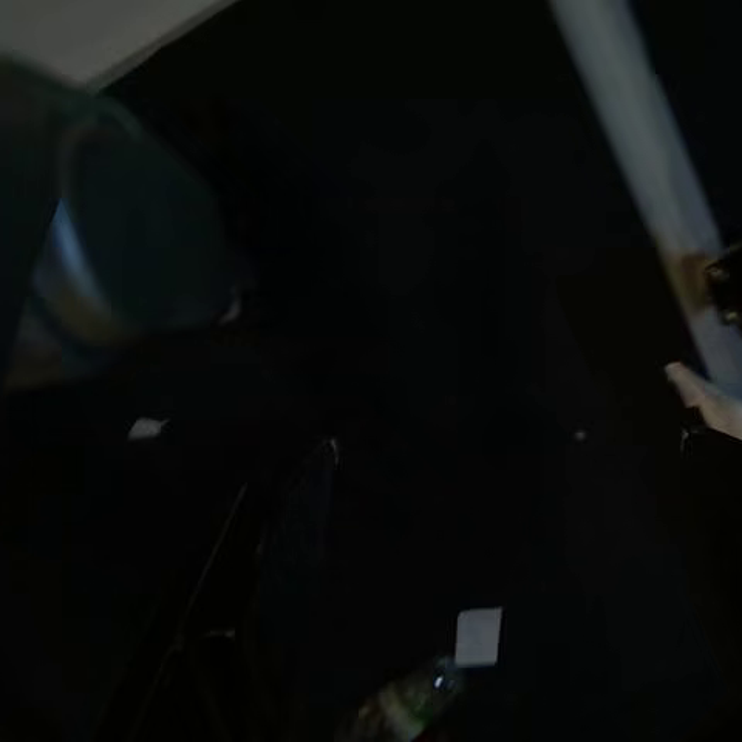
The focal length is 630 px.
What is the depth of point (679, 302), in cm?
49.6
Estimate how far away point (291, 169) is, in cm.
46.4
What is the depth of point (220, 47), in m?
0.45
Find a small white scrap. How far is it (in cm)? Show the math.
Location: (476, 648)
Opposite edges: (456, 635), (498, 639)
Apparent size = √((498 − 456)² + (639 − 635)²) = 42 px
Actual size ≈ 3.7 cm
Depth = focal length × actual size ÷ apparent size = 630 × 3.7 ÷ 42 = 55.5 cm
